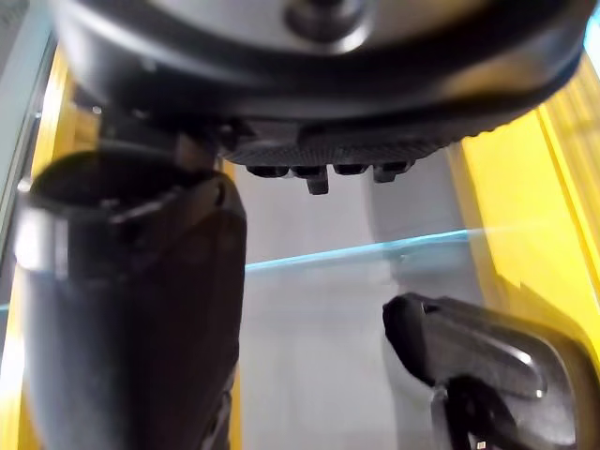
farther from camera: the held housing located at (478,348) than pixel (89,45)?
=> Yes
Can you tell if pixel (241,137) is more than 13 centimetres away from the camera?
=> No
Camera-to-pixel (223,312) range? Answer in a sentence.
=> The distance between the lens and pixel (223,312) is 6.0 centimetres.
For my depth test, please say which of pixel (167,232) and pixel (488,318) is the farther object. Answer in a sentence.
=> Seen from the camera, of pixel (167,232) and pixel (488,318) the further one is pixel (488,318).
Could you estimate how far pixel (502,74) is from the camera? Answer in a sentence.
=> From the lens, pixel (502,74) is about 4.9 centimetres away.
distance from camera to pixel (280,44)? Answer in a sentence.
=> Pixel (280,44) appears at a camera distance of 4.6 centimetres.
